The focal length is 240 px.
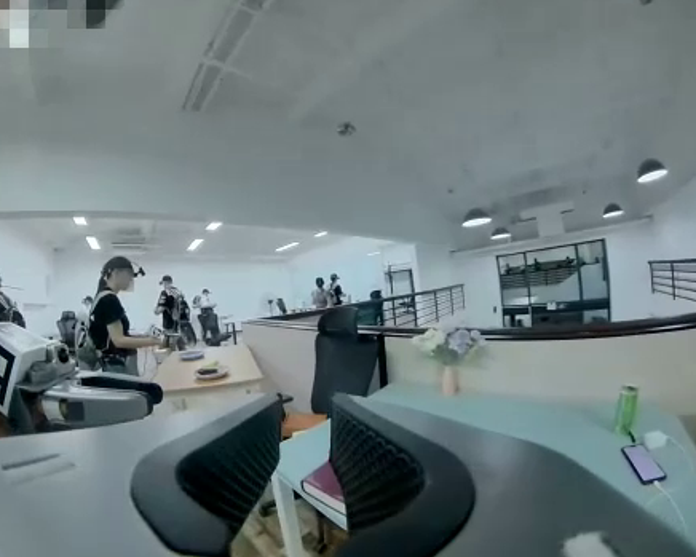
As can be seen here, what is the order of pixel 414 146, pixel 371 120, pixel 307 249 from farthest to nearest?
pixel 307 249
pixel 414 146
pixel 371 120

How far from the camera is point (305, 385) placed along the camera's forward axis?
1.691m

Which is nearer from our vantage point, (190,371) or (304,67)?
(190,371)

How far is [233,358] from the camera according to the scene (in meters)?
1.812

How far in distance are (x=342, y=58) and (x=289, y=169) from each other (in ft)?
4.712

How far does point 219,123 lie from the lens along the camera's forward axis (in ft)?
7.150

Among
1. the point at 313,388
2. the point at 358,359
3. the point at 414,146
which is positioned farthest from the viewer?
the point at 414,146

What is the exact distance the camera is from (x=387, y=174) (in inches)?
163.32

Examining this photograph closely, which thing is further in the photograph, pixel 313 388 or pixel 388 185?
pixel 388 185

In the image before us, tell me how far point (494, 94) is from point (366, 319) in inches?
146.41

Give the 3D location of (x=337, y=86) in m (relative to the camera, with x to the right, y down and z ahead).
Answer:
(-0.042, -2.167, 2.315)

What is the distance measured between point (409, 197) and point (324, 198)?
213.1cm

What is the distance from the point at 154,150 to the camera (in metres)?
1.726

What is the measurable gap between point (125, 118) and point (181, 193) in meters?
1.009

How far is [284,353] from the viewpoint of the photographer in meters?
1.863

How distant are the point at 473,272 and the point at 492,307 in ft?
3.739

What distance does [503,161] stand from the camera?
394.2cm

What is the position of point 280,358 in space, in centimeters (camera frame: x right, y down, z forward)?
(-55.3, 67.5, 190.9)

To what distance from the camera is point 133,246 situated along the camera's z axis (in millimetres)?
4244

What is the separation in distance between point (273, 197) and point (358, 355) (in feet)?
7.358

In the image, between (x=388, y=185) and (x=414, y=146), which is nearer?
(x=414, y=146)

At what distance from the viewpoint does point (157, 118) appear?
1701 mm

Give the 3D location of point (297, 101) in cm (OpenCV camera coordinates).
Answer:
(-52.7, -210.9, 243.0)
